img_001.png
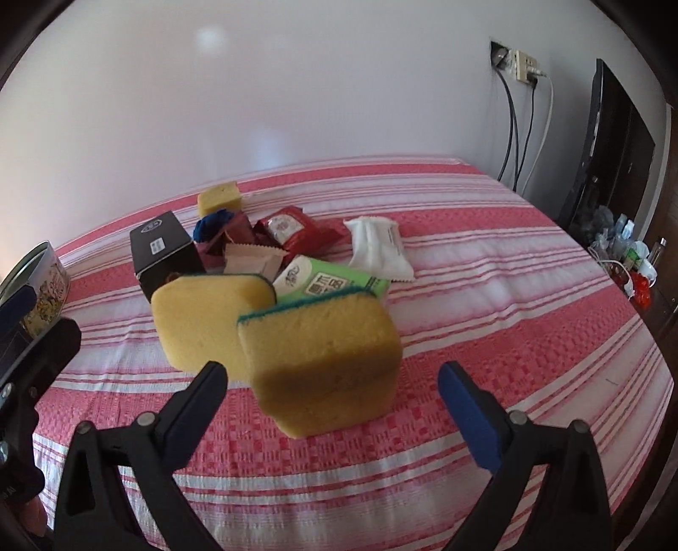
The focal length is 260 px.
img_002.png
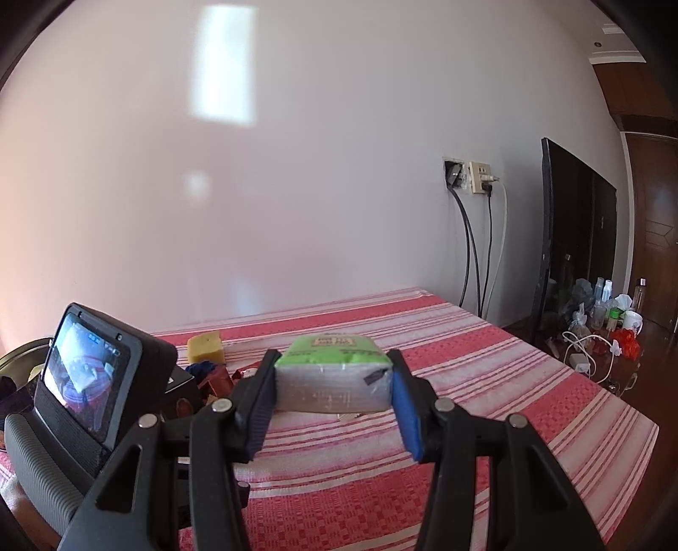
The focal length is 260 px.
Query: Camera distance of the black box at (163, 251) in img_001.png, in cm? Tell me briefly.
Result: Roughly 14.2 centimeters from the viewpoint.
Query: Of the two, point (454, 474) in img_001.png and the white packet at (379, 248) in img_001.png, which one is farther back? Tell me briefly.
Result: That's the white packet at (379, 248) in img_001.png.
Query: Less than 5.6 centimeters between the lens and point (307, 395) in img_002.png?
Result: No.
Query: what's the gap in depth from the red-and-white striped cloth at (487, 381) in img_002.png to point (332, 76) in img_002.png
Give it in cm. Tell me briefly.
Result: Point (332, 76) in img_002.png sits 16.4 centimeters further back.
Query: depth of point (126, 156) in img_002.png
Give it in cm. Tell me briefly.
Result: 33.9 centimeters.
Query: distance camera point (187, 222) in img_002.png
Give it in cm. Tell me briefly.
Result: 41.5 centimeters from the camera.
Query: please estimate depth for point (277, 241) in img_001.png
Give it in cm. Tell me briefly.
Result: About 19.7 centimeters from the camera.
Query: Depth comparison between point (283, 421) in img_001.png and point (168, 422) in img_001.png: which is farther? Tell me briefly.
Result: My answer is point (283, 421) in img_001.png.
